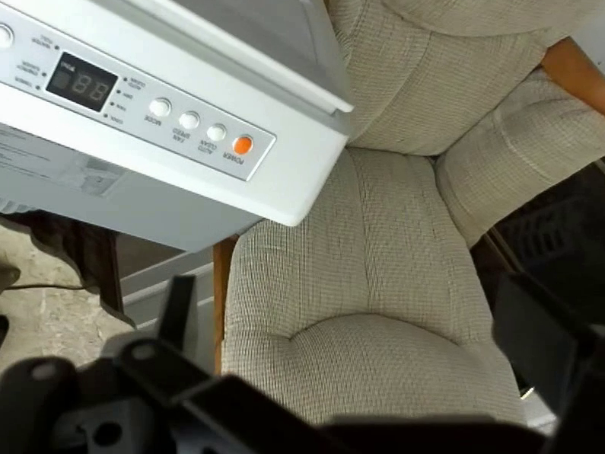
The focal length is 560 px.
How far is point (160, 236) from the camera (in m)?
0.566
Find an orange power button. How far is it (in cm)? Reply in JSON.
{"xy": [243, 145], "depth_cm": 44.9}
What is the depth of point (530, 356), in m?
0.141
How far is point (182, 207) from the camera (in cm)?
51.6
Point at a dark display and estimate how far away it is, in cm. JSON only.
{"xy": [82, 82], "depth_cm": 37.3}
